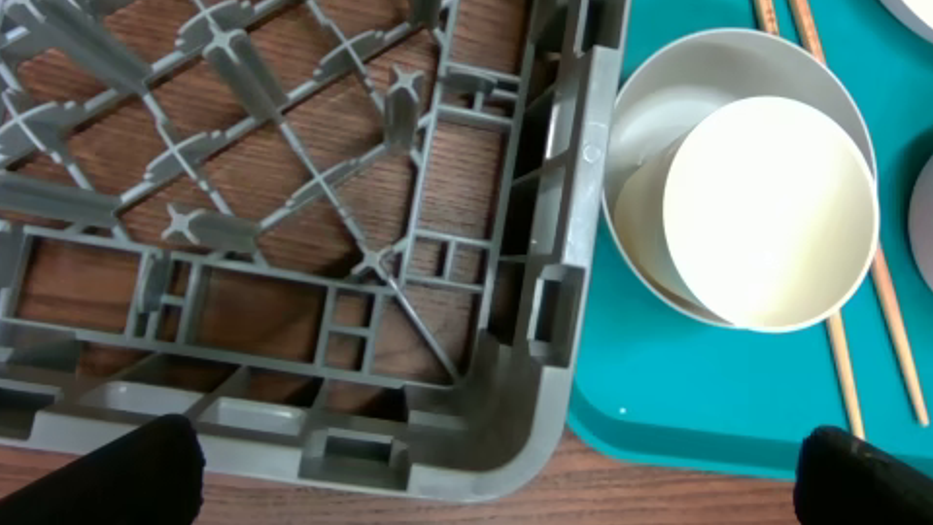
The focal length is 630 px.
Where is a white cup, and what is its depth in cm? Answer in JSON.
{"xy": [747, 207], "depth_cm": 20.6}
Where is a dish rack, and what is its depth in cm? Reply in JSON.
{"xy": [0, 378], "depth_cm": 17.4}
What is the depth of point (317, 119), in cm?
26.8
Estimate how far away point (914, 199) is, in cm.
30.6
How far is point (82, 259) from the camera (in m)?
0.25
